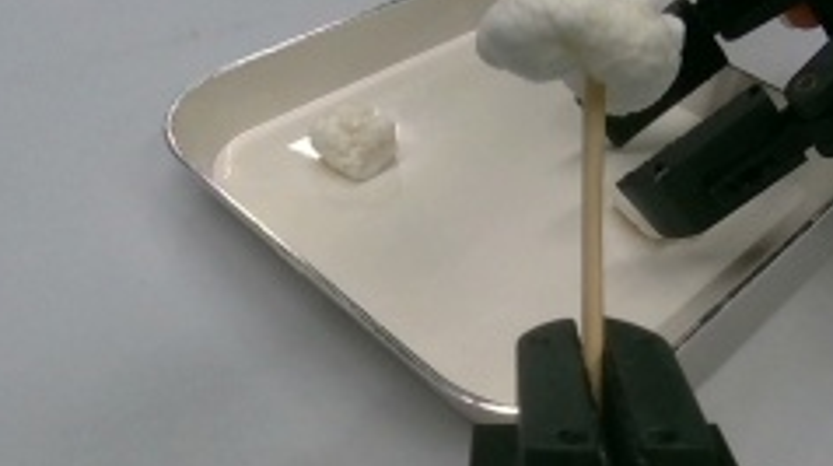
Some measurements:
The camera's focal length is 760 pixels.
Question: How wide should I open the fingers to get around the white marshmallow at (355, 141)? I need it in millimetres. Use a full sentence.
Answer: A gripper closing on the white marshmallow at (355, 141) needs an opening of about 21 millimetres.

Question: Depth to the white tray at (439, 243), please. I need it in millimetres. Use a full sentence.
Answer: The distance between the lens and the white tray at (439, 243) is 200 millimetres.

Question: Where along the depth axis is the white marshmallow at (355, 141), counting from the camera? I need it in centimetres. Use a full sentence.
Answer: Looking through the camera, the white marshmallow at (355, 141) is about 20.7 centimetres away.

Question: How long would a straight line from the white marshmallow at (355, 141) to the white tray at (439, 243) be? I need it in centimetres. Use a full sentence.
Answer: Measured in 3D, the distance from the white marshmallow at (355, 141) to the white tray at (439, 243) is 3.8 centimetres.

